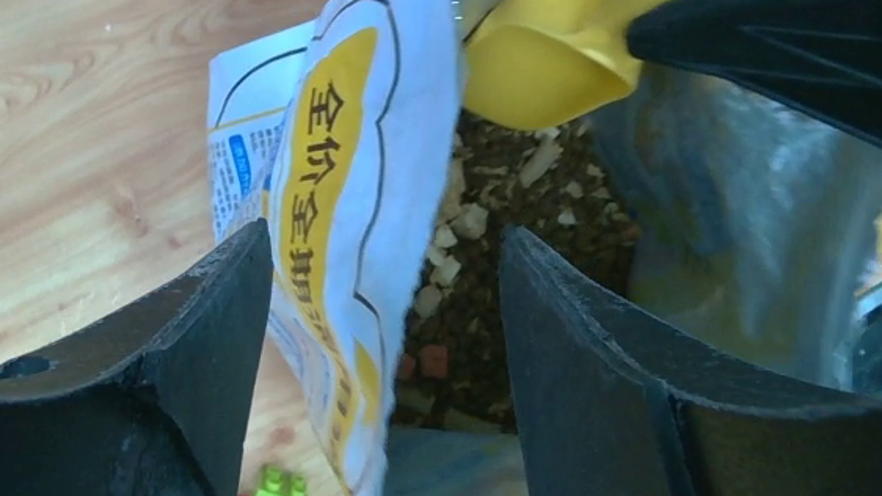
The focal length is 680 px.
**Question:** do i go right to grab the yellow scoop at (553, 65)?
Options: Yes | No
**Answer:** Yes

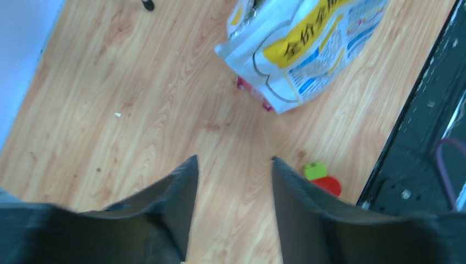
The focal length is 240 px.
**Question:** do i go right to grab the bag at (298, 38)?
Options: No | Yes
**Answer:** Yes

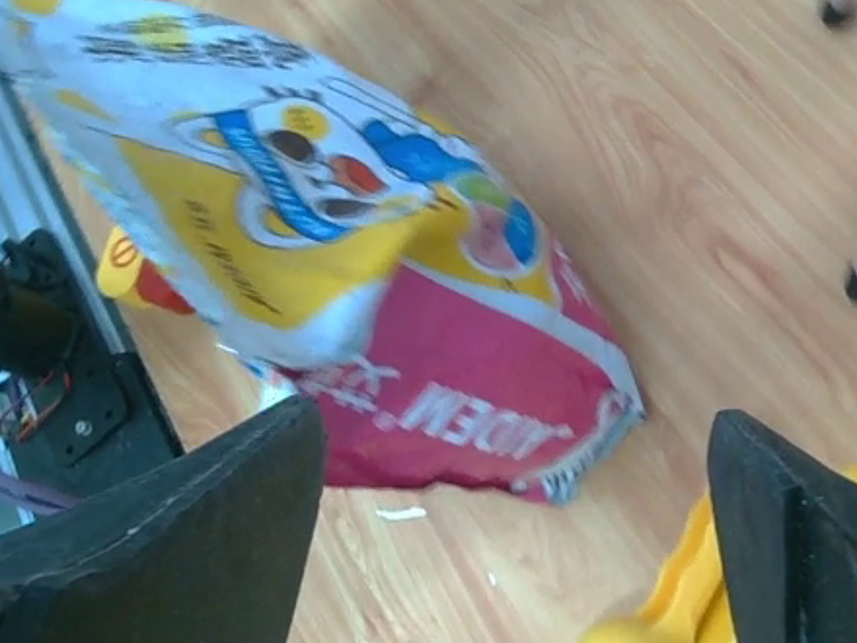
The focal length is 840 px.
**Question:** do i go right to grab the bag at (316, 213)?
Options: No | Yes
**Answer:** No

